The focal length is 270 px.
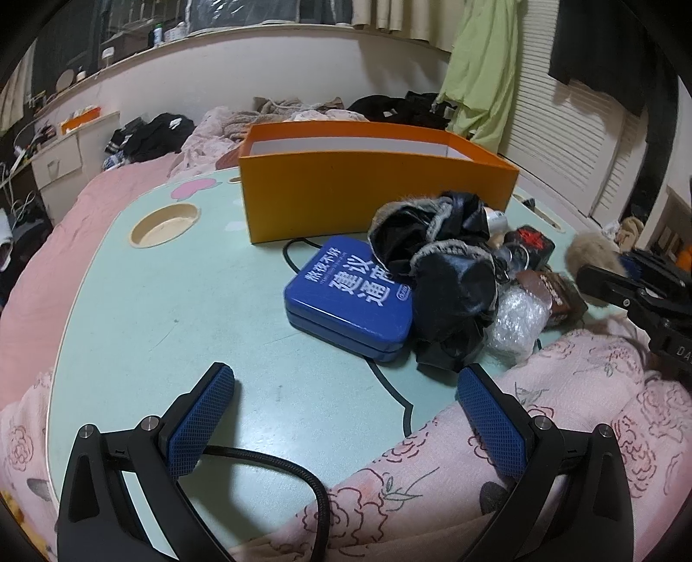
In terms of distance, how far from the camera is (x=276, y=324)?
142 millimetres

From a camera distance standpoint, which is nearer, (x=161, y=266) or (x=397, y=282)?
(x=397, y=282)

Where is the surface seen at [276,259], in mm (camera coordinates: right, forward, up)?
(-48, 181, 21)

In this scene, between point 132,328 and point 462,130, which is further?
point 462,130

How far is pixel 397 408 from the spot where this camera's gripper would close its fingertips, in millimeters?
36

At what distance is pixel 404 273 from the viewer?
0.449 ft

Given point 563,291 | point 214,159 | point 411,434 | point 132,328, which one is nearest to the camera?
point 411,434

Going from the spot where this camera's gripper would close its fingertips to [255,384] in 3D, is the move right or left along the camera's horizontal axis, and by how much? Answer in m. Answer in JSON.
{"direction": "left", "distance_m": 0.042}

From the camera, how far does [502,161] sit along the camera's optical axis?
0.216m

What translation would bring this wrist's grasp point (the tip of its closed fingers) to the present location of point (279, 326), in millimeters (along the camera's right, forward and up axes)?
(-35, 11, 15)

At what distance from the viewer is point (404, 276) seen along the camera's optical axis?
143mm

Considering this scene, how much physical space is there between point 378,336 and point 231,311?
0.280 ft

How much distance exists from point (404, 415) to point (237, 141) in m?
1.079

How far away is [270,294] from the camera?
15.8cm

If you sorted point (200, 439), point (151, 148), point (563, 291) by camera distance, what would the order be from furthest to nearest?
1. point (151, 148)
2. point (563, 291)
3. point (200, 439)

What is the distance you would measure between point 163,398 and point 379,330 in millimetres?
113

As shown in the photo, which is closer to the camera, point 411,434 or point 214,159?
point 411,434

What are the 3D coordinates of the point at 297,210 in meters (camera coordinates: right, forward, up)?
(-0.031, 0.173, 0.053)

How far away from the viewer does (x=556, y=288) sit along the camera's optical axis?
151mm

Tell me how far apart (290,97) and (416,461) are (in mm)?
1456

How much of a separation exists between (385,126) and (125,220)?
1.016ft

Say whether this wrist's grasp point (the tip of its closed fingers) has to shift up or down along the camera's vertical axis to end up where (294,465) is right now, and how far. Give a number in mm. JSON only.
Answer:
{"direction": "down", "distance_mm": 36}

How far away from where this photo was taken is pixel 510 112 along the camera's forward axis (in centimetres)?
82.1

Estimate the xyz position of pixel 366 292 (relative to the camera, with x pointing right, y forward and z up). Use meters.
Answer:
(0.011, 0.134, -0.002)

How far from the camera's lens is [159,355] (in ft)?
0.390

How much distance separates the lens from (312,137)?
0.792 ft
